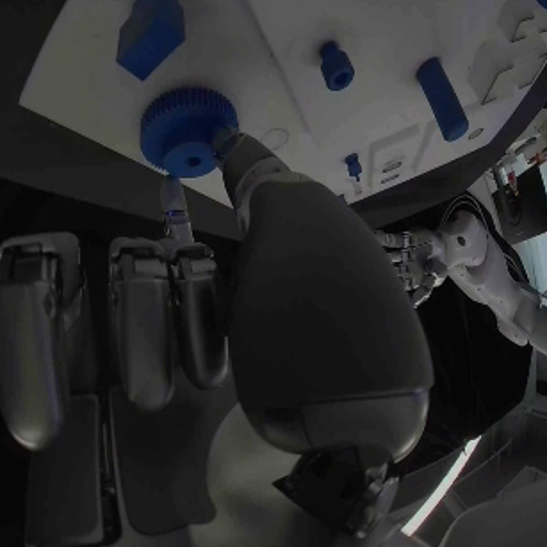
Point (x=72, y=123) and point (x=36, y=171) differ in depth, and the closer of them is point (x=72, y=123).
In this image, point (x=417, y=257) is behind point (x=186, y=24) by roughly 344 millimetres.
Point (x=166, y=79) appears at a camera distance of 90 millimetres.
The camera is separated from point (x=426, y=239) by 412 millimetres.
The estimated distance from point (x=166, y=79) to point (x=417, y=257) is 458 millimetres.
Along the camera's viewing axis, point (x=91, y=161) is 132 millimetres out.
Taking depth into account, point (x=36, y=171) and point (x=91, y=161) are 51 millimetres apart.
From point (x=186, y=24) to point (x=426, y=239) it is 475 millimetres.
